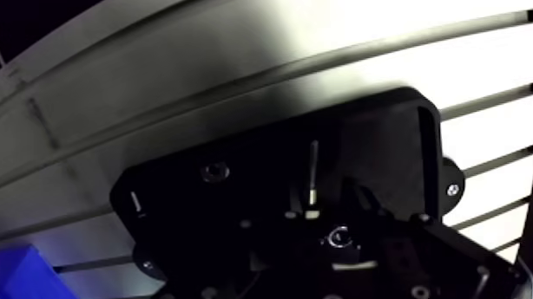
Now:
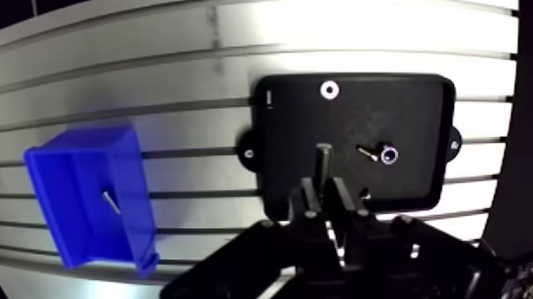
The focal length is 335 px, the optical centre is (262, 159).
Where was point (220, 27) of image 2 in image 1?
[48, 123]
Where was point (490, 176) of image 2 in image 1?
[518, 201]
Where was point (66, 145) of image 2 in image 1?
out of view
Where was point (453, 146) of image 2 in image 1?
[451, 192]
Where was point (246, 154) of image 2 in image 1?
[146, 266]
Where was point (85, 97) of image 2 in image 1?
out of view
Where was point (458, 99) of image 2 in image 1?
[449, 114]
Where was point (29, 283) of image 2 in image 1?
out of view
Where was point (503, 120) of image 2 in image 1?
[531, 120]
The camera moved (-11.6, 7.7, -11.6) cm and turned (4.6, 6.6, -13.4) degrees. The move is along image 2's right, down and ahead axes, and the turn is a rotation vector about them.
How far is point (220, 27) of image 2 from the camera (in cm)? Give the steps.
Match in image 1: (48, 123)
Lens distortion: too large to triangulate
Depth by eye ≈ 28.8 cm
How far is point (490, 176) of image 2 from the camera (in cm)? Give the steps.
Match in image 1: (518, 201)
Lens distortion: too large to triangulate
Depth by eye ≈ 34.8 cm
